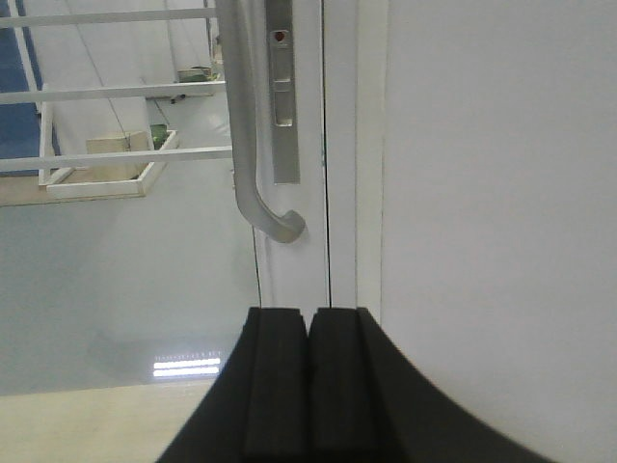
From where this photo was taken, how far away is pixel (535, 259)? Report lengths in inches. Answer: Around 23.2in.
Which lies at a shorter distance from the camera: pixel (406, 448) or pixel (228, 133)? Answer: Pixel (406, 448).
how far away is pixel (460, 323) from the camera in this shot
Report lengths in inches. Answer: Around 24.3in.
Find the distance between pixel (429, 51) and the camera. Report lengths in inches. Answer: Around 18.7in.
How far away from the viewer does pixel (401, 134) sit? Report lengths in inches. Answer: Around 19.9in.
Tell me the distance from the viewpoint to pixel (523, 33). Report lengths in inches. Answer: Around 18.7in.
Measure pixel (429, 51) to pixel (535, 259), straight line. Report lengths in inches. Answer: Around 11.5in.
